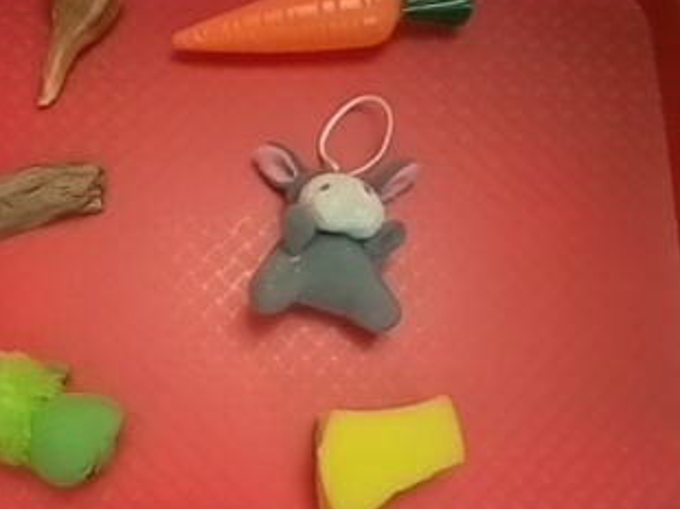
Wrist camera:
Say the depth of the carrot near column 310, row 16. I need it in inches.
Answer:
About 12.4 in
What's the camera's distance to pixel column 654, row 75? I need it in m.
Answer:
About 0.355 m
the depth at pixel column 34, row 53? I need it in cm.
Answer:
About 31.1 cm
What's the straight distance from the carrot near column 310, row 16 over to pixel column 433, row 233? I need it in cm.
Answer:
About 10.3 cm
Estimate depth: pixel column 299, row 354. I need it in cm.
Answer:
About 29.4 cm
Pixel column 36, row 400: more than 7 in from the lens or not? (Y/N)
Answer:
Y
